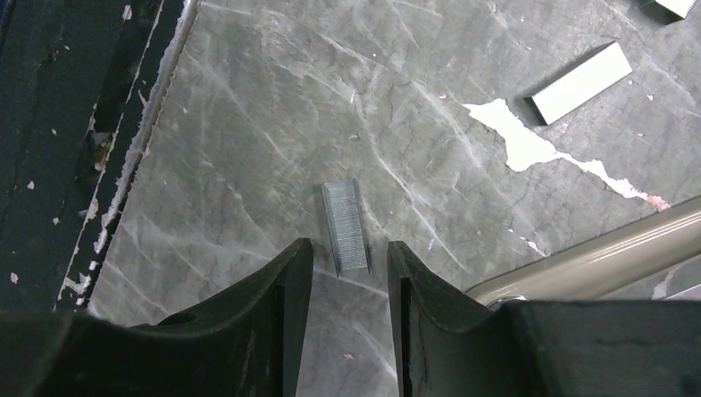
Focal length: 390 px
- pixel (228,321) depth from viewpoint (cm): 7.3
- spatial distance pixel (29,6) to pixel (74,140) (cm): 4.8
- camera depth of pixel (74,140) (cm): 15.1
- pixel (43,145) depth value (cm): 15.2
